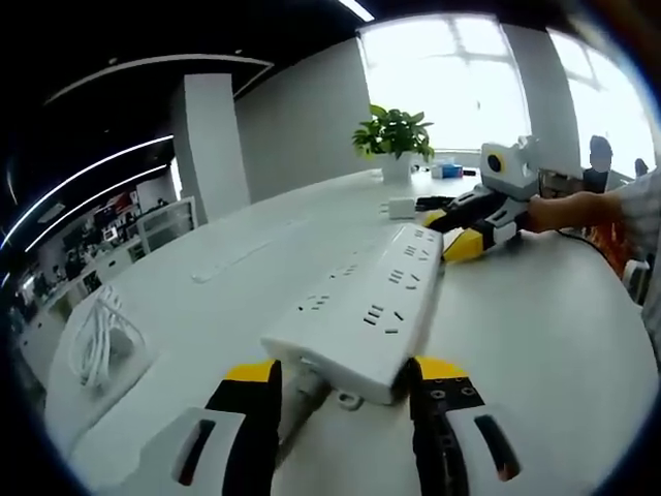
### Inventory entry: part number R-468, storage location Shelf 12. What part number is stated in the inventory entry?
R-468

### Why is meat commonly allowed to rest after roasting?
Resting allows the juices to redistribute, so that less liquid is lost when the meat is carved.

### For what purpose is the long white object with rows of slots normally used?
It is normally used to supply electricity to several devices from a single outlet.

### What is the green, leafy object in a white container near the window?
It is a potted plant.

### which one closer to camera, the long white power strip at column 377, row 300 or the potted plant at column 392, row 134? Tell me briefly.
The long white power strip, it seems.

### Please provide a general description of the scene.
The photo shows an office-like room with a large white table, bright windows and a dark ceiling with strip lights. A gripper with yellow-tipped fingers is positioned at one end of a multi-outlet electrical extension, while a person holds a similar device at the far end. A leafy plant and a bundle of white cable also rest on the table.

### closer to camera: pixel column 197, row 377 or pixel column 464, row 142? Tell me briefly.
That's pixel column 197, row 377.

